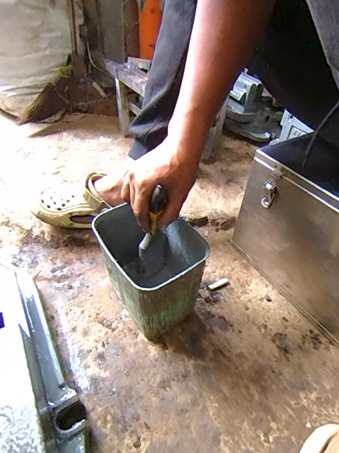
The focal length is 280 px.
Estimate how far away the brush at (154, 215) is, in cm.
38.6
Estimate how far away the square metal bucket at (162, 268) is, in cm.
43.3
